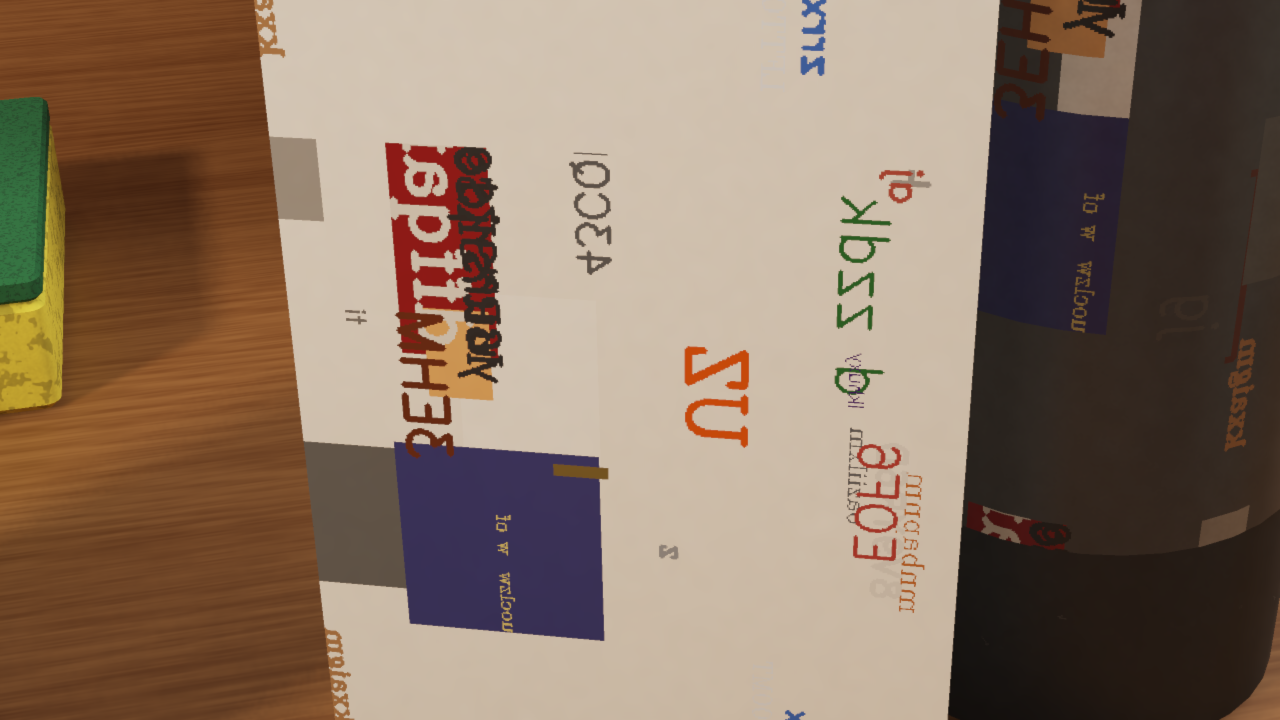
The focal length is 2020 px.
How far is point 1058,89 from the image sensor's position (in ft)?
0.962

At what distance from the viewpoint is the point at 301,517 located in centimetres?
41.5

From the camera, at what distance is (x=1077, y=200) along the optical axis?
11.80 inches

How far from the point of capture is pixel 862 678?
0.958 feet

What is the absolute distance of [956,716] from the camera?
0.355m

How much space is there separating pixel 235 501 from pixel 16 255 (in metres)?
0.081

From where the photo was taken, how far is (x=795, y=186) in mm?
257

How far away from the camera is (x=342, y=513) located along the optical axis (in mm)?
294

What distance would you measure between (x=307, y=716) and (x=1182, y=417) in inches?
6.28

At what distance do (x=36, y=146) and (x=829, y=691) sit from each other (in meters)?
0.293

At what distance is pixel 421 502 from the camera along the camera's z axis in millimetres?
290

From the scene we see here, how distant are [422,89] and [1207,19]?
4.39 inches

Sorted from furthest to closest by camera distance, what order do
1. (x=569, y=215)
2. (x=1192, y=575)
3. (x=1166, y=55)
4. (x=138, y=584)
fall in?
(x=138, y=584) → (x=1192, y=575) → (x=1166, y=55) → (x=569, y=215)

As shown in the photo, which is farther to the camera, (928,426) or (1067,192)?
(1067,192)

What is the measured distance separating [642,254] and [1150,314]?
0.088 m

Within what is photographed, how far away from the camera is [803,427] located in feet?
0.898

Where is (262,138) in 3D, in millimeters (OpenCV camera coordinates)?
(-111, -65, 594)

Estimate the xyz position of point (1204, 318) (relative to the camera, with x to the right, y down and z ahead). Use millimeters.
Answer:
(86, -6, 308)

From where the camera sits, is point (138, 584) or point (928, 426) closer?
point (928, 426)

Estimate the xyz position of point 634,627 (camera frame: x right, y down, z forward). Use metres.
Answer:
(-0.001, 0.039, 0.295)

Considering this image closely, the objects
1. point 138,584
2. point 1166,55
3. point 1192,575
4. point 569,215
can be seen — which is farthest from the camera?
point 138,584
